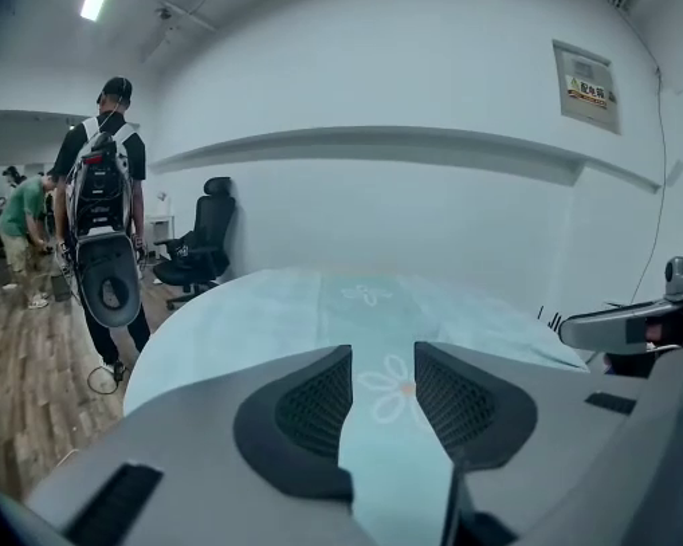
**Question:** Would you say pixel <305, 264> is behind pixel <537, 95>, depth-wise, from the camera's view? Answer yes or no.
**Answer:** Yes

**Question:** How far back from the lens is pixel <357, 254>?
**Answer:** 1.318m

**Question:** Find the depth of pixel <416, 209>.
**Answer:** 1.085m

